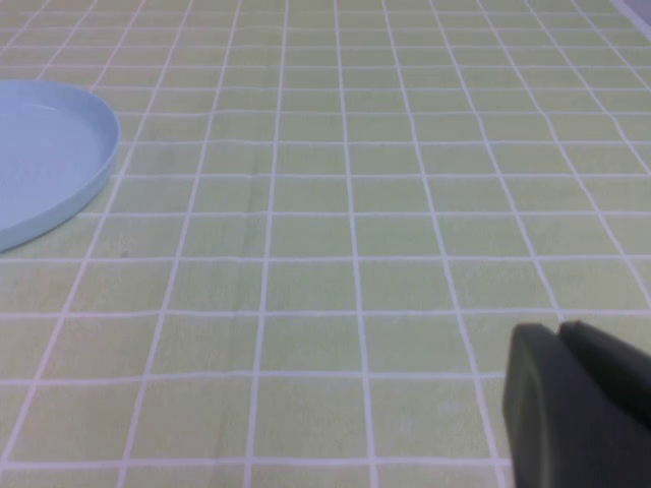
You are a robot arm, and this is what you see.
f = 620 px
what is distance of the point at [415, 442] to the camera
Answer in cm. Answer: Around 25.8 centimetres.
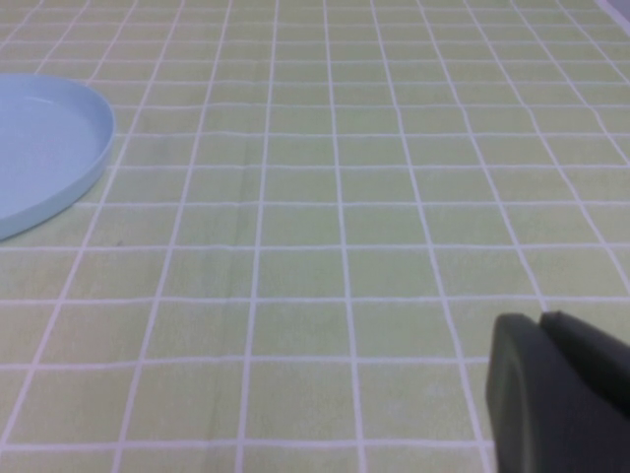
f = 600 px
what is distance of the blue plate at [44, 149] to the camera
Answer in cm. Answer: Around 40.9 centimetres.
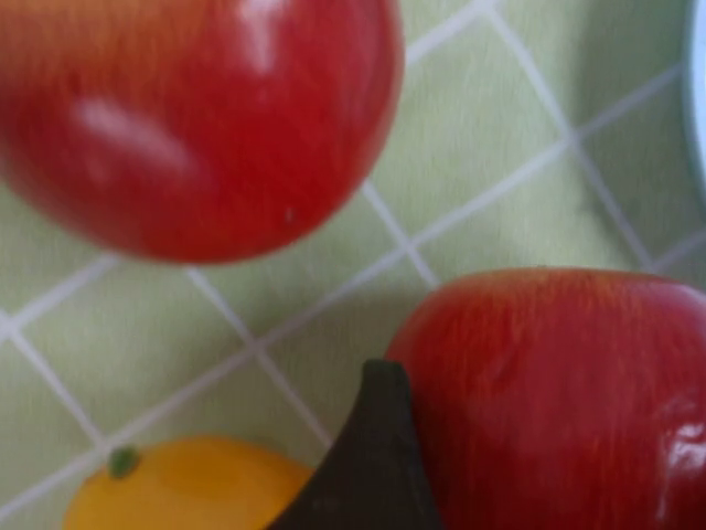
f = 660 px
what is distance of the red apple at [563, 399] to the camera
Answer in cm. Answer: Around 8.9 centimetres.
